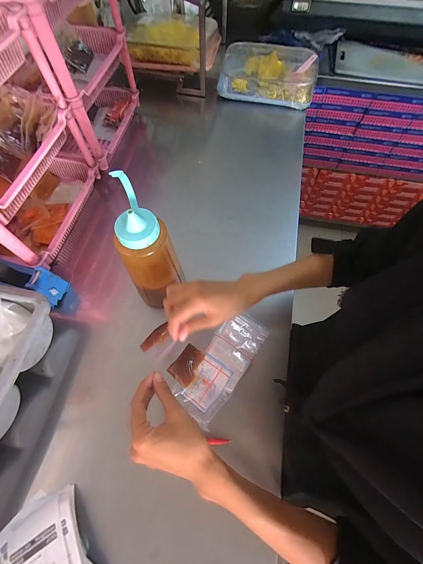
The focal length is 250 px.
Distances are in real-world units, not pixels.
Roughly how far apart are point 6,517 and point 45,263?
0.448 metres

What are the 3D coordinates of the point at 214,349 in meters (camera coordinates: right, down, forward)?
(0.006, 0.124, 0.467)

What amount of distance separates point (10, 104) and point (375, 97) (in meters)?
1.204

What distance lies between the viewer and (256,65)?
2.794ft

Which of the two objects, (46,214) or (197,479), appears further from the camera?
(46,214)

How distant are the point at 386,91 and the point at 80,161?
113.5 centimetres

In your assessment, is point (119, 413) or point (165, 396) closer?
point (165, 396)

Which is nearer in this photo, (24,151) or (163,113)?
(24,151)

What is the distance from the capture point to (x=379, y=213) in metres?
1.533

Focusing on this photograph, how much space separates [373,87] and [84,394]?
1363 mm

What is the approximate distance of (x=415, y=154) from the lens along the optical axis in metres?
1.139

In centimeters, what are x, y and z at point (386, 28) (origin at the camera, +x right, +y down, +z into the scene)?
(66.9, -97.1, 96.9)

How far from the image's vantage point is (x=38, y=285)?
465mm

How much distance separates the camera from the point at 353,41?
1.008m

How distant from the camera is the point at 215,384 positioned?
44.1 cm

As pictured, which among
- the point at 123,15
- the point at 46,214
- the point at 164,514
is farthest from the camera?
the point at 123,15

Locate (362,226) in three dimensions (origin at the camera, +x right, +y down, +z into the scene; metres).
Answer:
(1.002, -0.367, 1.675)

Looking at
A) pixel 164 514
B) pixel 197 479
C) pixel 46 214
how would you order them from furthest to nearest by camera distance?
pixel 46 214
pixel 164 514
pixel 197 479

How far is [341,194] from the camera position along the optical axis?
4.779ft

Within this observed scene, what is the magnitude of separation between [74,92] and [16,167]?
0.188m

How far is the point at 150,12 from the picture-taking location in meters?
0.885

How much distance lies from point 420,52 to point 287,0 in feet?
1.805

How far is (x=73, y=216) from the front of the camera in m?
0.576
